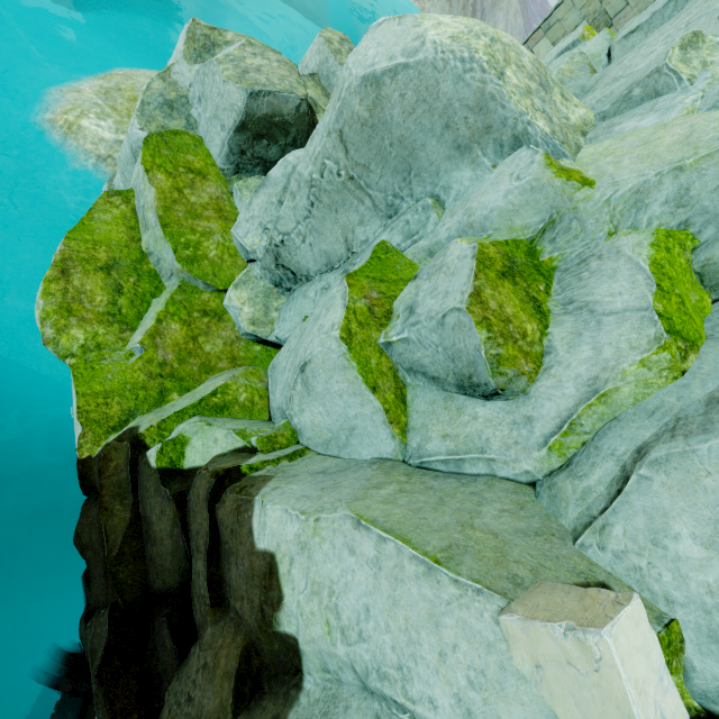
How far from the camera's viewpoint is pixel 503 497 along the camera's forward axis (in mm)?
2721

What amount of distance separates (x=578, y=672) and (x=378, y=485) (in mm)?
1764

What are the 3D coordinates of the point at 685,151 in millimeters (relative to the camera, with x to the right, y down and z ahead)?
(2858, -1825, 3148)

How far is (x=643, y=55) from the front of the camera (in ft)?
19.7

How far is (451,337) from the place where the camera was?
326 cm

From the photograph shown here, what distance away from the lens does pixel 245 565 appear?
10.2 feet

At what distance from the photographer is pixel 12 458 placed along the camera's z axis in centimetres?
698

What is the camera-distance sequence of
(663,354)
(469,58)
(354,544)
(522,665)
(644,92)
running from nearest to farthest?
(522,665)
(354,544)
(663,354)
(469,58)
(644,92)

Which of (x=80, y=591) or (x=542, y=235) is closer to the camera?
(x=542, y=235)

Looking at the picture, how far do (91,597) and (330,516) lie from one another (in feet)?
16.7

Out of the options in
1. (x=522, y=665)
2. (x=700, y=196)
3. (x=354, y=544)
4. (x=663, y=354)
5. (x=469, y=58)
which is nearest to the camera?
(x=522, y=665)

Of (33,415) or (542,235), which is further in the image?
(33,415)

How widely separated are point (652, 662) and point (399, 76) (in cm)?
501

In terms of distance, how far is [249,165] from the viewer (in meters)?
7.64

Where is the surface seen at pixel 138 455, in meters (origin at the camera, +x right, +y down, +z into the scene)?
(-2.99, 1.30, 4.87)

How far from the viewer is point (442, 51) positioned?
3734 millimetres

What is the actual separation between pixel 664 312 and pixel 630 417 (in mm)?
854

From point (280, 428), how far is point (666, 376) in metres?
3.95

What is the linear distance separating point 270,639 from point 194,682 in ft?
3.28

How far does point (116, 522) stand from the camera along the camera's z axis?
15.1 feet

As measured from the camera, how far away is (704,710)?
1.54 m

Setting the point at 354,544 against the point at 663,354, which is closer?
the point at 354,544

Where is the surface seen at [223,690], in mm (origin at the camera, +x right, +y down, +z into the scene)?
(-1097, 2658, 2889)
